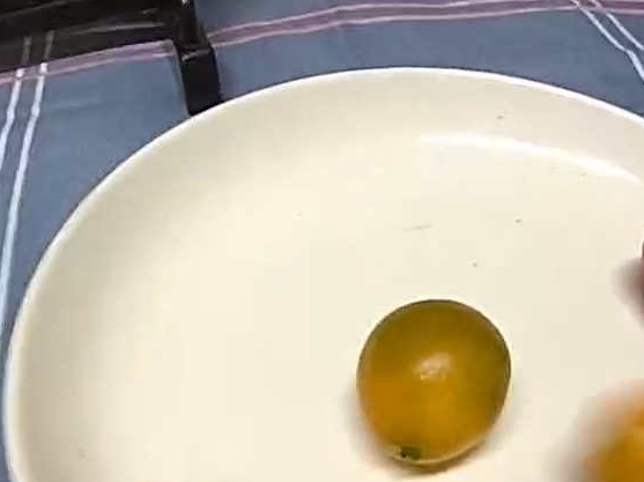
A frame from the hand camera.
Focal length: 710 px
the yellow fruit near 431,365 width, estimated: 4 centimetres
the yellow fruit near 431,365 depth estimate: 16 centimetres
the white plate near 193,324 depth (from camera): 21 centimetres
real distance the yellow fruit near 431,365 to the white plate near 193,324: 8 centimetres
